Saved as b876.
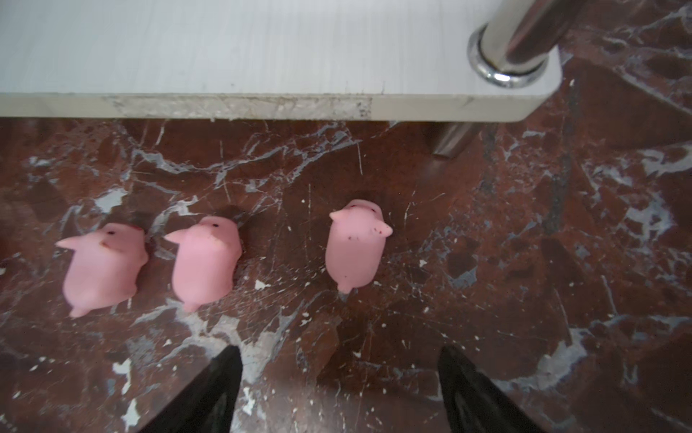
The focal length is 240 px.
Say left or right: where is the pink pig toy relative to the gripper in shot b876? left
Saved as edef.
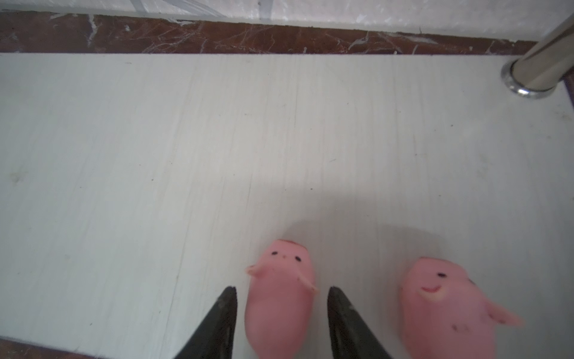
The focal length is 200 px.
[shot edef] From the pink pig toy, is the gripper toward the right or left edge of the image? left
